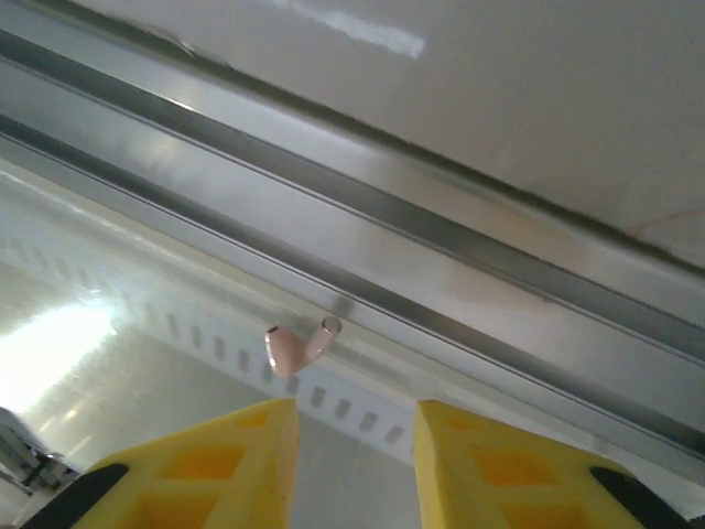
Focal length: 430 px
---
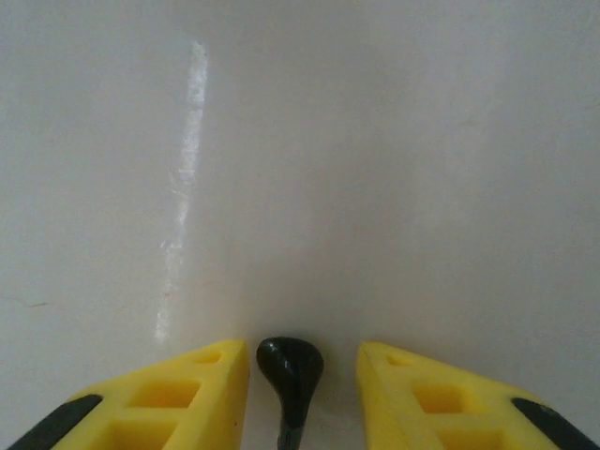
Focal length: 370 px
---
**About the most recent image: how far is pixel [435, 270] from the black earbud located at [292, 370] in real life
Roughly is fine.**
Around 41 mm.

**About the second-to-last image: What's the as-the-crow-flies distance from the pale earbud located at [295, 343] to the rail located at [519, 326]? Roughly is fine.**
Just about 68 mm.

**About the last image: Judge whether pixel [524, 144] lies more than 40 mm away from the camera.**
Yes

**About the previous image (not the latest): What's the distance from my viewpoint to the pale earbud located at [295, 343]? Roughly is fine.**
Roughly 140 mm.

